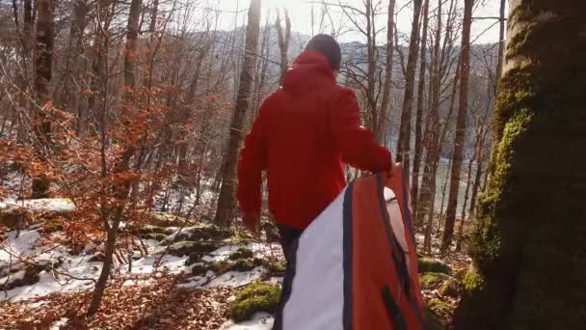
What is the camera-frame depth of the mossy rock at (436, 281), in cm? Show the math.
Edges: (420, 279), (449, 277)
Physical size across the line of sight: about 32.0 cm
Apparent size = sqrt((449 - 420)^2 + (279 - 277)^2) = 29 px
Focal length: about 410 px
Distance = focal length * physical size / apparent size = 410 * 32.0 / 29 = 452.4 cm
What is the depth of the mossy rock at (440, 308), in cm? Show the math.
Edges: (427, 302), (453, 312)
Physical size across the line of sight: about 22.1 cm
Apparent size = sqrt((453 - 427)^2 + (312 - 302)^2) = 28 px
Distance = focal length * physical size / apparent size = 410 * 22.1 / 28 = 323.6 cm
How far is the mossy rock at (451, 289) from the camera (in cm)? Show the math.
Edges: (439, 289), (460, 289)
Physical size across the line of sight: about 20.2 cm
Apparent size = 460 - 439 = 21 px
Distance = focal length * physical size / apparent size = 410 * 20.2 / 21 = 394.4 cm
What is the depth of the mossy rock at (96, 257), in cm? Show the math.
Edges: (89, 258), (104, 257)
Physical size across the line of sight: about 30.6 cm
Apparent size = sqrt((104 - 89)^2 + (258 - 257)^2) = 15 px
Distance = focal length * physical size / apparent size = 410 * 30.6 / 15 = 836.4 cm
